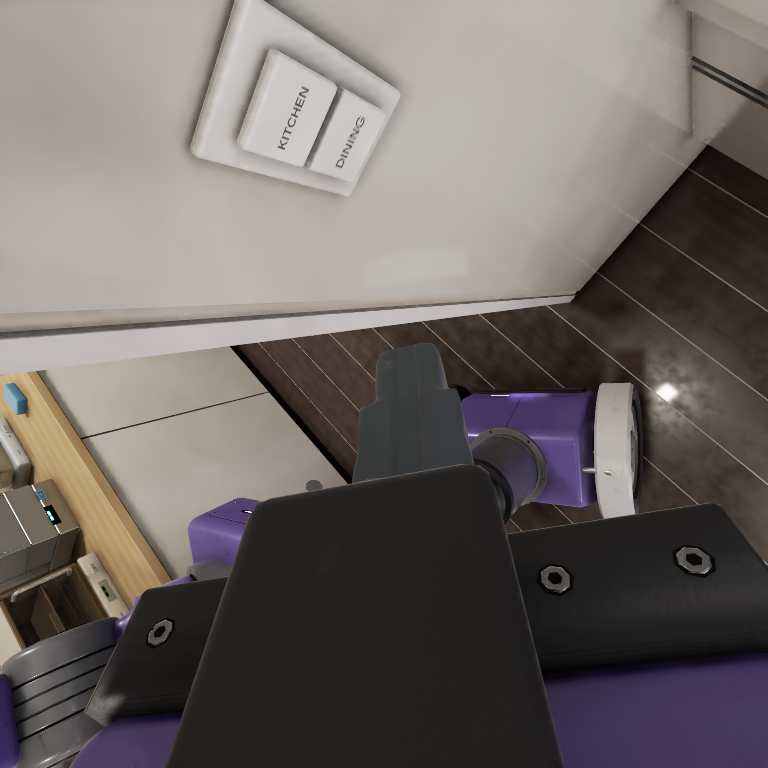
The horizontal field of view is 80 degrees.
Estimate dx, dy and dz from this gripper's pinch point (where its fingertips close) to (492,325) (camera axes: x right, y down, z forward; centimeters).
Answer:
(33.3, -18.4, 129.4)

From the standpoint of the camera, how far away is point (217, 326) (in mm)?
322

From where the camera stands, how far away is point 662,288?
3.882 ft

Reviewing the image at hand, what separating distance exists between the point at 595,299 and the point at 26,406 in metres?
1.766

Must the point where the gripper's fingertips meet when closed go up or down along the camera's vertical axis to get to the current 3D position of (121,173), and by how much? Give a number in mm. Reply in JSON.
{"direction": "up", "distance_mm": 93}

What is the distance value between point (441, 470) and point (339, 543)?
1.5 centimetres

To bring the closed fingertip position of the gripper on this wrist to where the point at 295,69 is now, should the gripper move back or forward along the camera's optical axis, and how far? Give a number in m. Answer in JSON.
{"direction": "forward", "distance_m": 0.051}

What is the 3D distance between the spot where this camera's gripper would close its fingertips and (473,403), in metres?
1.137

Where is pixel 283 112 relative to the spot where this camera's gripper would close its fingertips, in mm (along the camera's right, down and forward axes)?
(-59, -129, 62)

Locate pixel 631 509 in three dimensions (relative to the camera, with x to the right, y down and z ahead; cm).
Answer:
(54.3, 27.5, 100.5)

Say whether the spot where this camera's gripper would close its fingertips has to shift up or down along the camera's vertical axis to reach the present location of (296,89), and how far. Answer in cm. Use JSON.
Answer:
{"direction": "up", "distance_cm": 13.8}

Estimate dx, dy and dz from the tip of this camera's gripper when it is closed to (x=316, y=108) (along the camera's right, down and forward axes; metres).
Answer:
(-0.045, -0.138, 0.073)

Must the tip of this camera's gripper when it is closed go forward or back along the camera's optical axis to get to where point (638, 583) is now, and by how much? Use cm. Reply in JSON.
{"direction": "back", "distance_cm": 9.8}

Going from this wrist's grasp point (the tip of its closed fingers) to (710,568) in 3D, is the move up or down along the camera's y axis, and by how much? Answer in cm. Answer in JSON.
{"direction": "down", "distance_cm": 2.5}

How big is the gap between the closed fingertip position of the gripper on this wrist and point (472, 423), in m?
1.049

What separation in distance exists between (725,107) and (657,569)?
0.877 m

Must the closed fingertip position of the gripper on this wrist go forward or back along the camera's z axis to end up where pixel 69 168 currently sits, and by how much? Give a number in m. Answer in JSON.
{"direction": "forward", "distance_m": 0.032}

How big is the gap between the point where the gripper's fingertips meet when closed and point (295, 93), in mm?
158

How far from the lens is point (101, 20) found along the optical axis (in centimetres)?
16.4

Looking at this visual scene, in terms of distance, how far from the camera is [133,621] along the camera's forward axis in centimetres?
7.6
